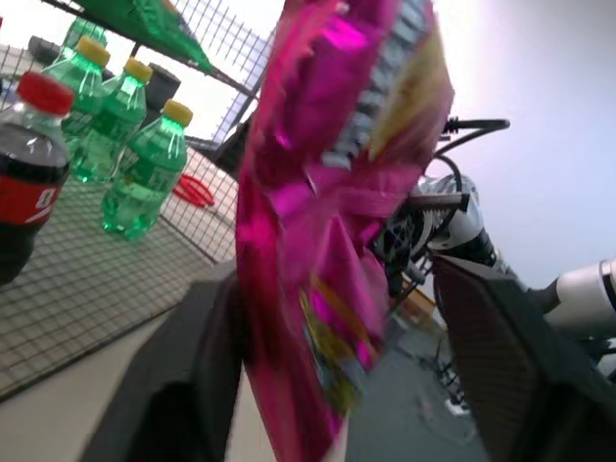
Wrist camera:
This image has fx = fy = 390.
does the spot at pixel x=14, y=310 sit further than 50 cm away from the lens nope
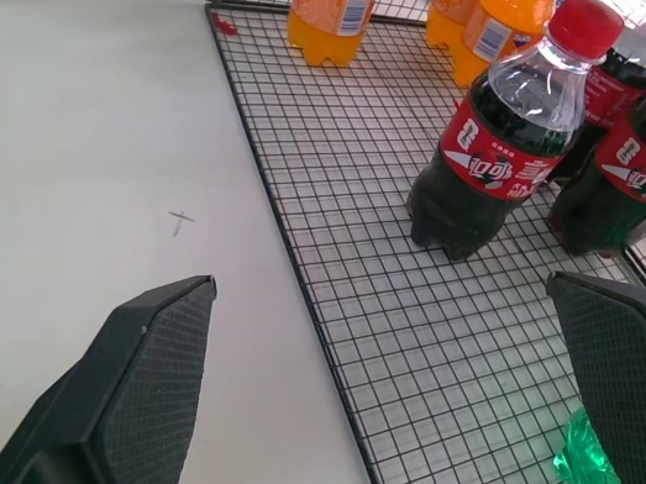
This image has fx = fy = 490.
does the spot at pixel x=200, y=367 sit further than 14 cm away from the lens nope
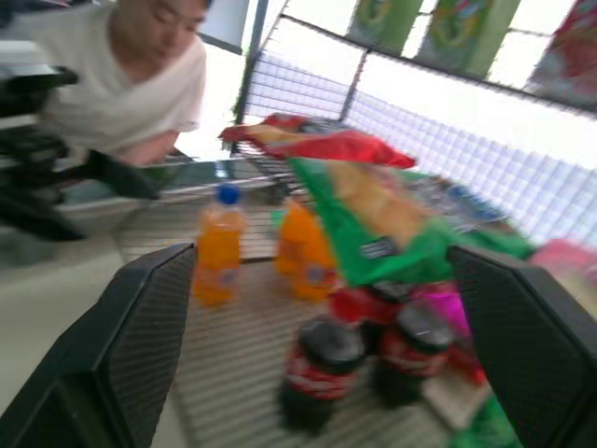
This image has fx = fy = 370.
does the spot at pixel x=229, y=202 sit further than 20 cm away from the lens yep
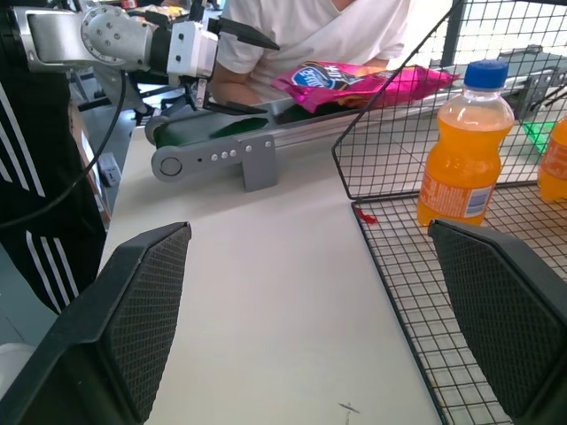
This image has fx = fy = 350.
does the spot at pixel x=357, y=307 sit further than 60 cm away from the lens nope
